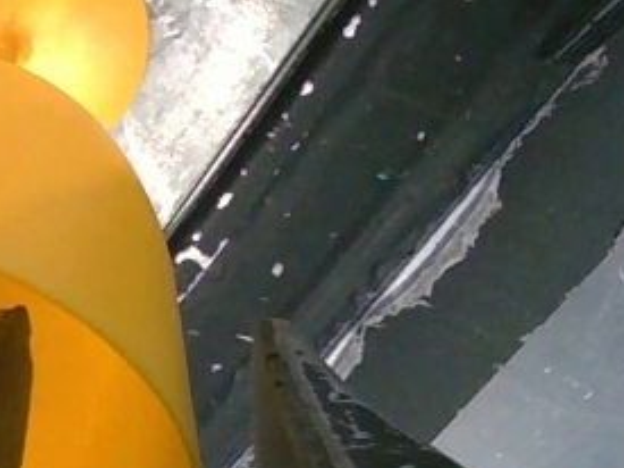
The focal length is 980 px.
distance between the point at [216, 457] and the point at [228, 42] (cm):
14.9
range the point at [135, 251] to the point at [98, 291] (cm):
1.8
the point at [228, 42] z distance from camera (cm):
26.1
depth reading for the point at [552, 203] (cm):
30.3
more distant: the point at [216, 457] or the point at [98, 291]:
point at [216, 457]
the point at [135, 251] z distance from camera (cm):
12.7
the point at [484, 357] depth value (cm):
33.1
